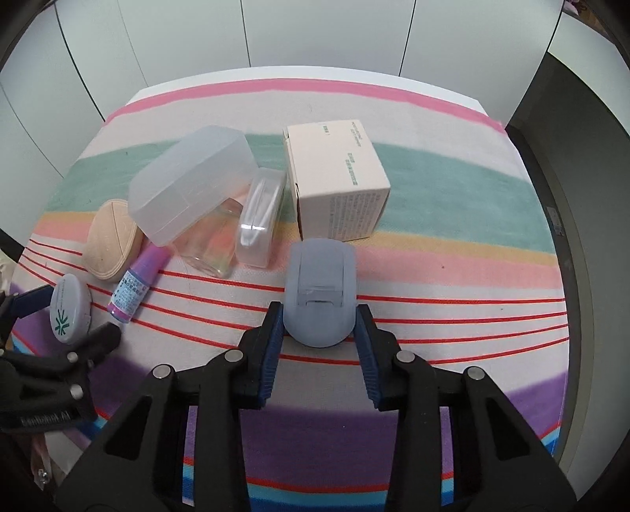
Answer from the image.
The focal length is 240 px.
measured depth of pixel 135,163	179 mm
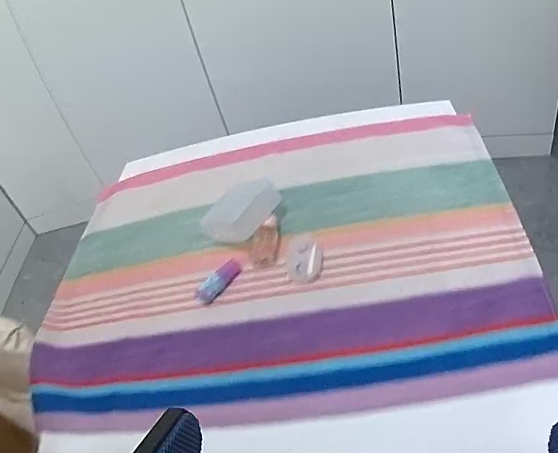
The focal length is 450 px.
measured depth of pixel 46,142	1259 mm
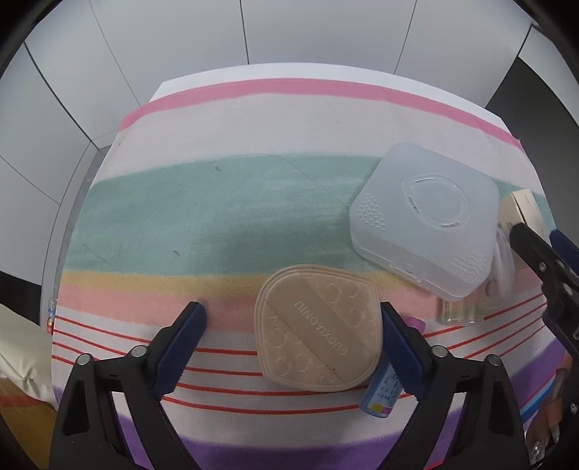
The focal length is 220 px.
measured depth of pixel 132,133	167 mm
